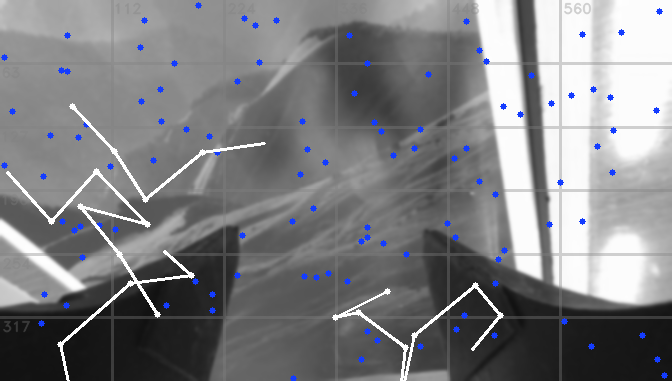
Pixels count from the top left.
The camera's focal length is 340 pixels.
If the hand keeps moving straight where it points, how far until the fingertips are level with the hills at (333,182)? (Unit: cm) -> 2.6 centimetres
